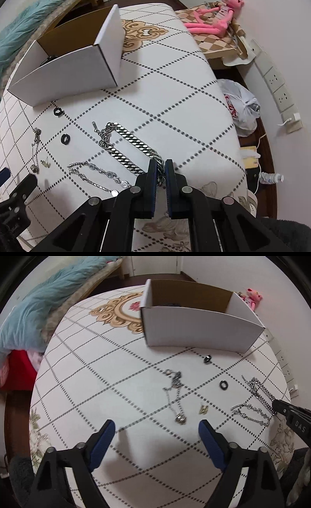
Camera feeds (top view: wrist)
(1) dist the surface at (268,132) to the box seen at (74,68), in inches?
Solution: around 27.9 inches
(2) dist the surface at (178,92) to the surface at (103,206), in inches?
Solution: around 5.4 inches
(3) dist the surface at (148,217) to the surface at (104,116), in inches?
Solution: around 4.8 inches
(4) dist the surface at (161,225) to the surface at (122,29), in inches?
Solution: around 10.9 inches
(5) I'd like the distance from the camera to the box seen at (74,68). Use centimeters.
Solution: around 11.6 centimeters
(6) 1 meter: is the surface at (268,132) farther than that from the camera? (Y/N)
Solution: N
